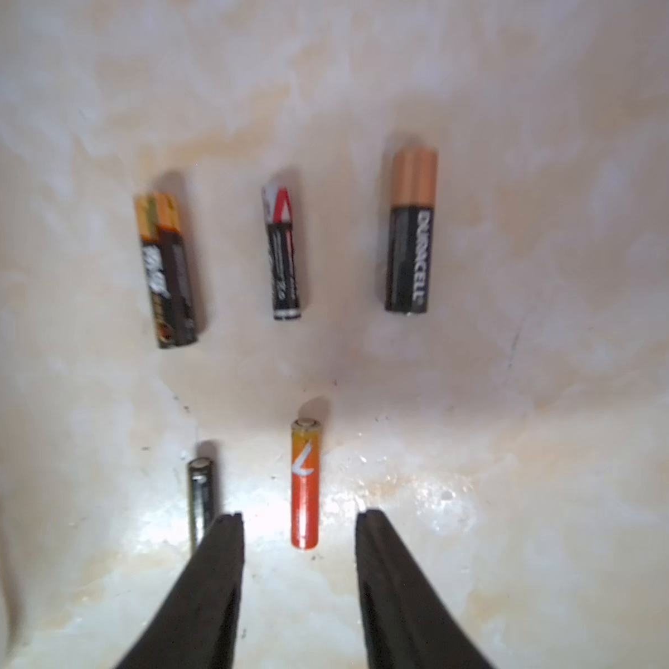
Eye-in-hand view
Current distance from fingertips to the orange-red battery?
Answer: 3.9 centimetres
